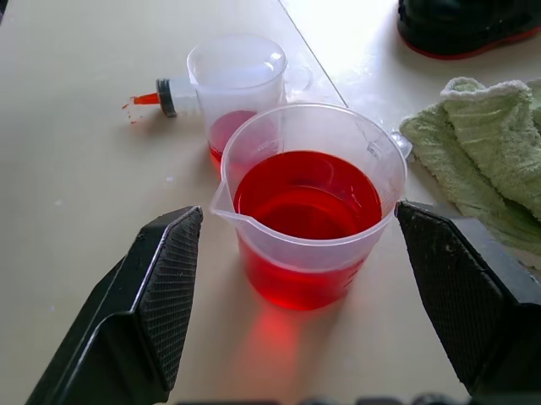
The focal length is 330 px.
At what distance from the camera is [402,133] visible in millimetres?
314

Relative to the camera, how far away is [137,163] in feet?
1.004

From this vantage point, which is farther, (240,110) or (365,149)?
(240,110)

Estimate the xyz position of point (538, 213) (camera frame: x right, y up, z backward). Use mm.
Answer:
(194, -9, -235)

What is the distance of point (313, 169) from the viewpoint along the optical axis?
8.68 inches

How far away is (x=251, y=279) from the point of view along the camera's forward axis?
0.230 m

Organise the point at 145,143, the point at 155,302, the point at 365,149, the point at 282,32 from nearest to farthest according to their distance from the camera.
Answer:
the point at 155,302 < the point at 365,149 < the point at 145,143 < the point at 282,32

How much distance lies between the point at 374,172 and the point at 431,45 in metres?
0.299

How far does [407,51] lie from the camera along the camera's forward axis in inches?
16.35

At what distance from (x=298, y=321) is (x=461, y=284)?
170 mm

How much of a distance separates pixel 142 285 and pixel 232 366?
0.172 metres

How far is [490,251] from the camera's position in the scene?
2.61 inches

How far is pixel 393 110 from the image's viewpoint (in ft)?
1.147

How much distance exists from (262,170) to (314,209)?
4.9cm

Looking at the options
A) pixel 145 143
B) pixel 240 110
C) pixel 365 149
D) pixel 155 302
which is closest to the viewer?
pixel 155 302

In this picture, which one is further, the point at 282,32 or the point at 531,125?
the point at 282,32

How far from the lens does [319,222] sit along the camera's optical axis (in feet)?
0.751

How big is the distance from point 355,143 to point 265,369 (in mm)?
152

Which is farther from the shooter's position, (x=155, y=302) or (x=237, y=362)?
(x=237, y=362)

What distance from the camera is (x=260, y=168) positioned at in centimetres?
20.7

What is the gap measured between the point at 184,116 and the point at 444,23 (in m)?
0.316

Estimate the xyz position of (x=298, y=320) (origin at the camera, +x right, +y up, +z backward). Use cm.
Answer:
(2.1, -8.2, -22.6)

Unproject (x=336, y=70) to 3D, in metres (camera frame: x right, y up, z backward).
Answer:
(0.080, 0.154, -0.389)
